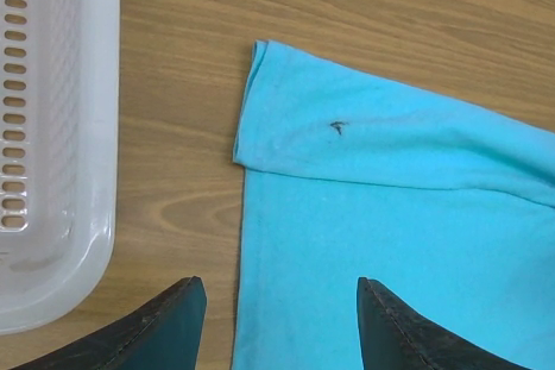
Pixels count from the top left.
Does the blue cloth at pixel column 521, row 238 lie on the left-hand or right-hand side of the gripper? Right
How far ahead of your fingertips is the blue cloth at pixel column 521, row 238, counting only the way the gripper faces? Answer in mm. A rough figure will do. 159 millimeters
